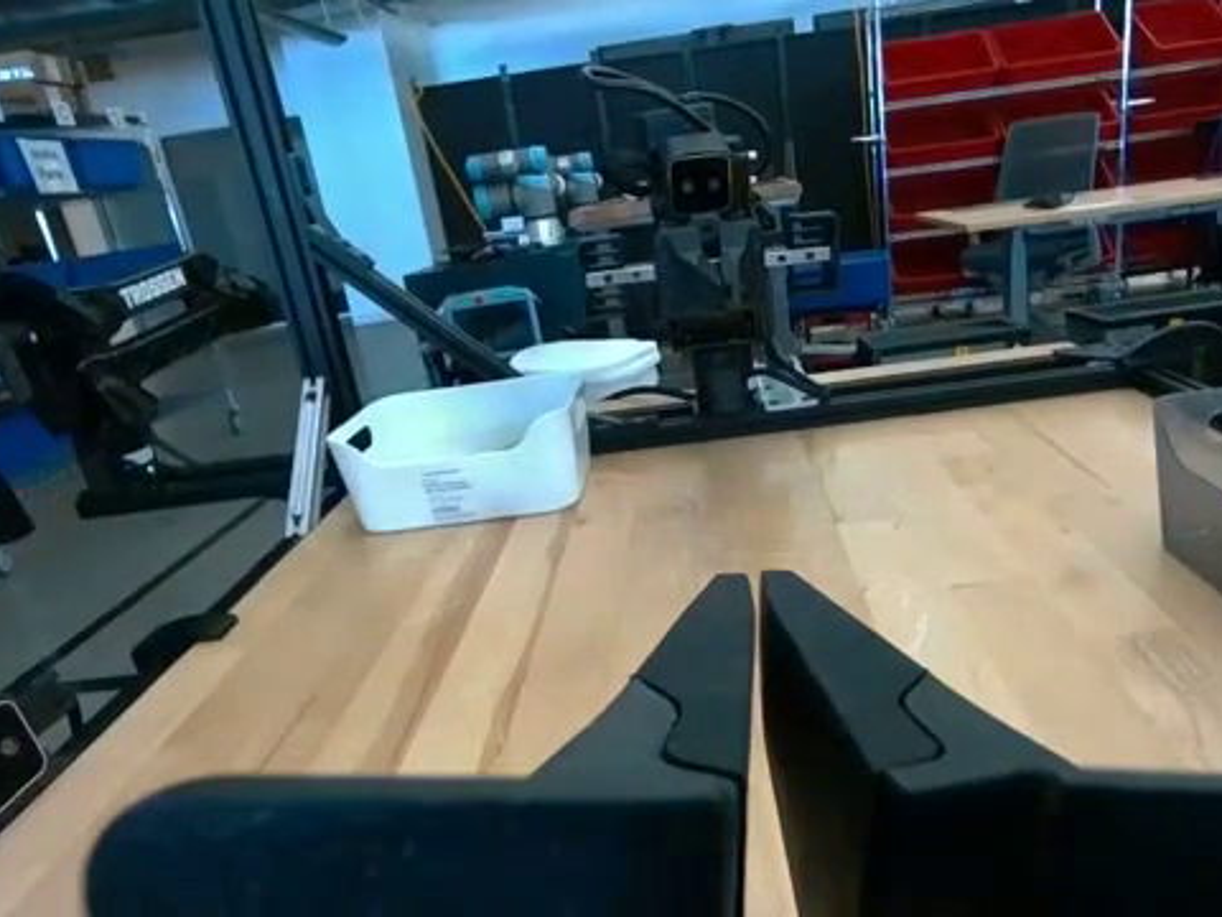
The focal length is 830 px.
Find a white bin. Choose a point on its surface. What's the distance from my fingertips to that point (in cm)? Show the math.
Where the fingertips would meet: pixel (749, 606), depth ≈ 10.9 cm
White bin: pixel (431, 472), depth ≈ 63.4 cm
Forward = object depth - fingertip depth = 63.4 - 10.9 = 52.5 cm
Right of the fingertips ≈ -19.4 cm
Down from the fingertips ≈ -1.3 cm
Distance = √(forward² + right² + down²) = √(52.5² + (-19.4)² + (-1.3)²) = 56.0 cm
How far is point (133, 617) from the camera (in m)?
2.541
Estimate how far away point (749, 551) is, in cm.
54.1
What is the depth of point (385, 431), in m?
0.729
